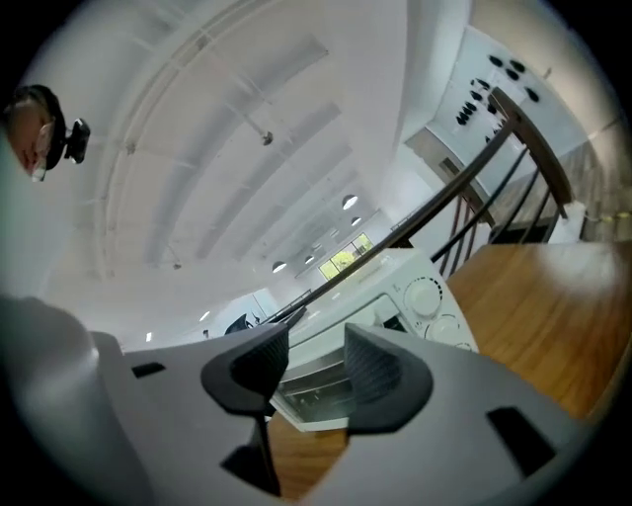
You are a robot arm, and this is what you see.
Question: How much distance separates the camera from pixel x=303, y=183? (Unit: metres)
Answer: About 4.07 m.

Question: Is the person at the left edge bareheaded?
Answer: No, they have a dark cap or headgear on.

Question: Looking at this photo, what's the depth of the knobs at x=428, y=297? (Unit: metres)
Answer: About 0.15 m.

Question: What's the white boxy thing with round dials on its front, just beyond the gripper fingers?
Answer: A small white appliance, maybe a toaster oven

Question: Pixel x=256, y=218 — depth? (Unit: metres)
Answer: About 4.15 m.

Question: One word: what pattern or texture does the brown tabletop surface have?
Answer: Woodgrain

